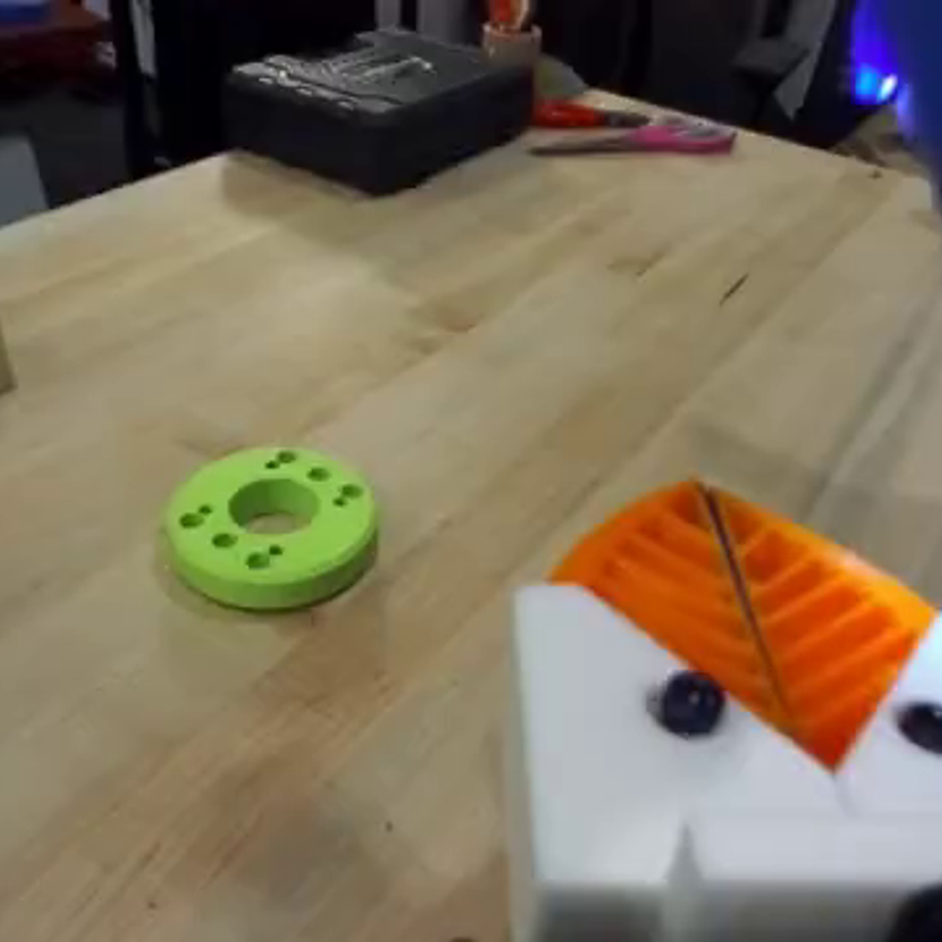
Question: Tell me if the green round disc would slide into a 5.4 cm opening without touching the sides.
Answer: No

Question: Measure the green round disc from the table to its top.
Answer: 2.1 cm

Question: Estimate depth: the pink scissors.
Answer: 86.7 cm

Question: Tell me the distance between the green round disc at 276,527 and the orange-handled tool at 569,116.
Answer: 60.9 cm

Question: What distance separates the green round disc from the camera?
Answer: 42.3 cm

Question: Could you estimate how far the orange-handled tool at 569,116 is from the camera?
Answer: 88.2 cm

